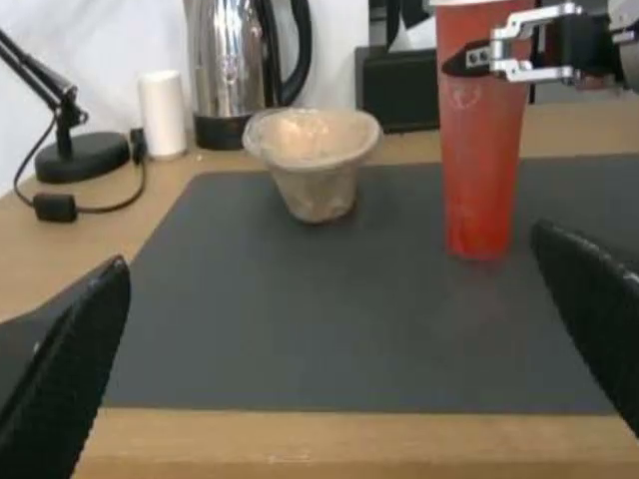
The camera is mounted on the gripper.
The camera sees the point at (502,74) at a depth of 338 millimetres.
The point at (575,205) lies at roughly 494 millimetres from the camera.
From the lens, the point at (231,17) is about 713 millimetres away.
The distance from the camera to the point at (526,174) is 582 millimetres.
